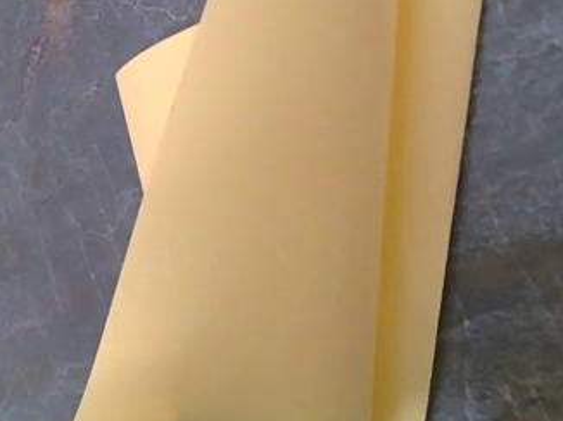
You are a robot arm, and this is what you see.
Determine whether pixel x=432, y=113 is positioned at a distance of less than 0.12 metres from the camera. yes
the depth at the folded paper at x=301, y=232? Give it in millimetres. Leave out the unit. 95
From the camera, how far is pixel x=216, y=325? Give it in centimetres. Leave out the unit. 10.4
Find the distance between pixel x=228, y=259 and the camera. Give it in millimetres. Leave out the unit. 102
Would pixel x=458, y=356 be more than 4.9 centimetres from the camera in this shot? yes
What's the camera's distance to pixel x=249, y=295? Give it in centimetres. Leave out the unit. 10.1
